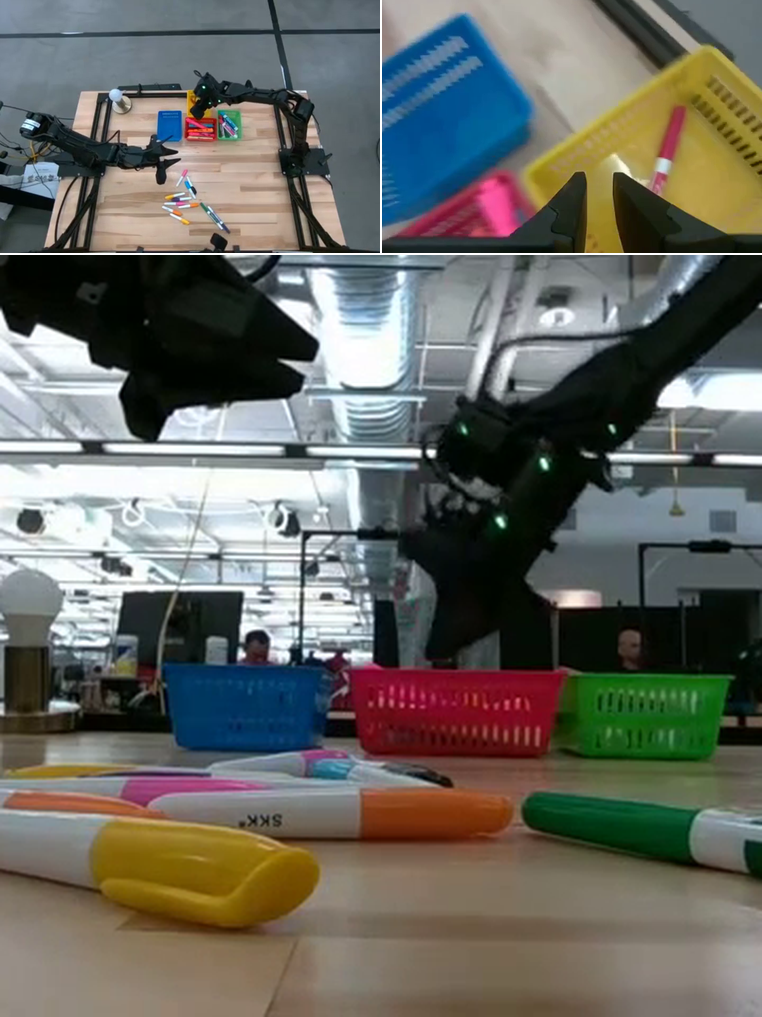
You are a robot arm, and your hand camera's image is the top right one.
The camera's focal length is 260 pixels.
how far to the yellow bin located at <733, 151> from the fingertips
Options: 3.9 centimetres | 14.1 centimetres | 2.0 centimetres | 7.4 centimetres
14.1 centimetres

